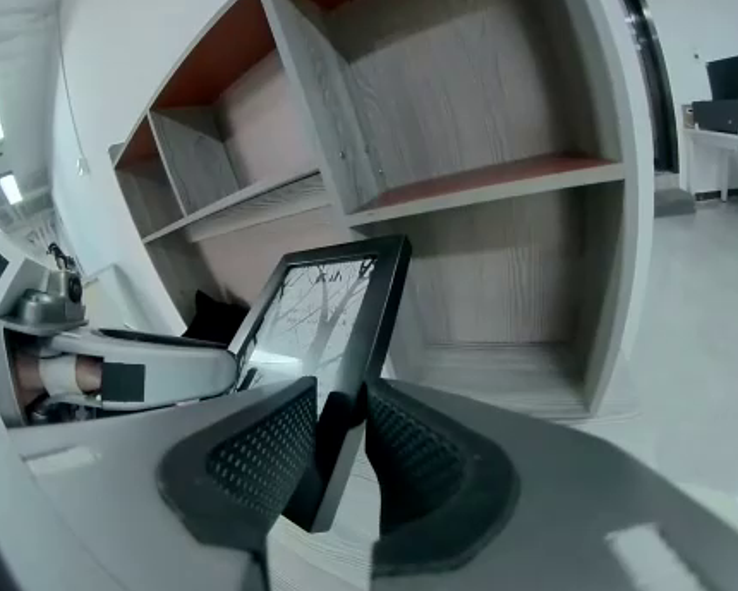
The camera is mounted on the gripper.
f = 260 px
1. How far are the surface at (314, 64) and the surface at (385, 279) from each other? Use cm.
I get 24.5 cm.
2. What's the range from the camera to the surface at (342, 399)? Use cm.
The camera is 11.8 cm from the surface at (342, 399).
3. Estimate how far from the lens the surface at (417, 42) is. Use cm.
Estimated at 21.7 cm.
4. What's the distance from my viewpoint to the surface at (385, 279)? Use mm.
Roughly 135 mm.
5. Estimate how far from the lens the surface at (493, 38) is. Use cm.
About 18.8 cm.
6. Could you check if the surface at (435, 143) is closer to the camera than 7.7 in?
nope
